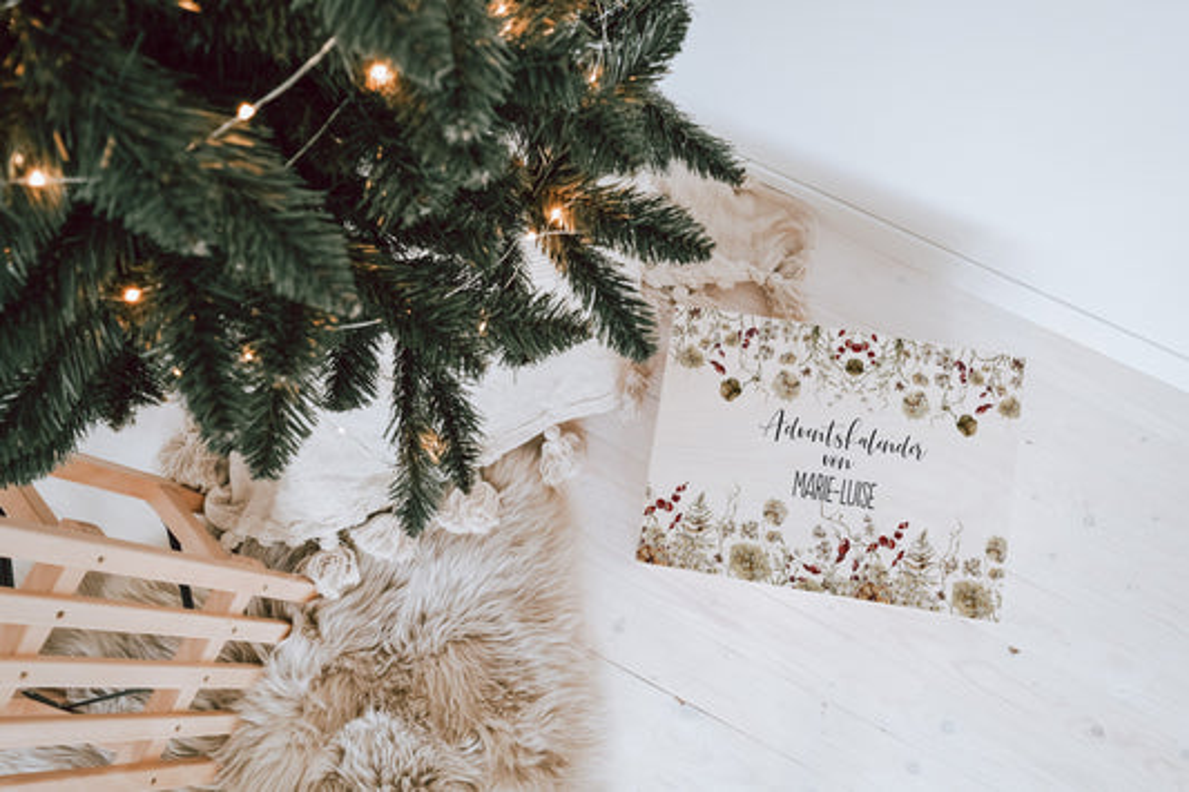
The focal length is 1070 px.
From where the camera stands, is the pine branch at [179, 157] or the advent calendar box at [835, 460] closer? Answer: the pine branch
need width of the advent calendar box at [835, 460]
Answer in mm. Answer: 406 mm
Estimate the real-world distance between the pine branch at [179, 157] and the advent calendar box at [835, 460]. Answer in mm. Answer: 814 mm
